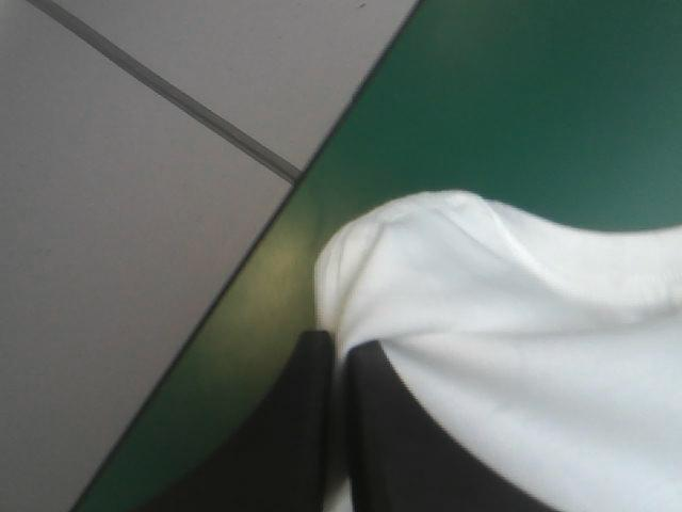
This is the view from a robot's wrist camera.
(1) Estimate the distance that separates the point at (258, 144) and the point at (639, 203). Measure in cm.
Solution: 16.8 cm
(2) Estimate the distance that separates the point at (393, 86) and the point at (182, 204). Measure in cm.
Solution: 11.8 cm
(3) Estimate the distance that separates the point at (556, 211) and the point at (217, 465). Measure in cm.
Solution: 18.6 cm
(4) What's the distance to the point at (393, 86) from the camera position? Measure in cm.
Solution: The depth is 24.3 cm.
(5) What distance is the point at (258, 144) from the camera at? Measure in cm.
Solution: 25.9 cm or so.
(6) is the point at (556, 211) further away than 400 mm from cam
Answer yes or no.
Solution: No
